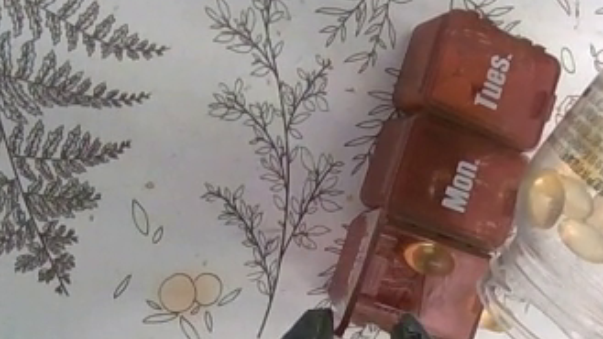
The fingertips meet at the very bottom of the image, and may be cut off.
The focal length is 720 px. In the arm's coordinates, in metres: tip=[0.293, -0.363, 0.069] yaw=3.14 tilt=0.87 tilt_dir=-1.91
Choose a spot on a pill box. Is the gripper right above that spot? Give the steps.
Pill box: pixel (440, 184)
Where the gripper would land: (291, 294)
Error right in the image ≈ 0.031 m
Error up in the image ≈ 0.031 m
Image right, in the arm's axes = (cos(yaw), sin(yaw)) = (cos(3.14), sin(3.14)) = (-1.000, 0.002)
Image up, in the arm's axes = (-sin(yaw), cos(yaw)) = (-0.002, -1.000)
Move = error right * image right + error up * image up = 0.031 * (-1.000, 0.002) + 0.031 * (-0.002, -1.000) = (-0.031, -0.031) m
Target = tip + move = (0.293, -0.363) + (-0.031, -0.031) = (0.262, -0.394) m
Distance to move = sqrt((-0.031)^2 + (-0.031)^2) = 0.044 m
Lined up (within 0.02 m)? 0.044 >= 0.02, so no
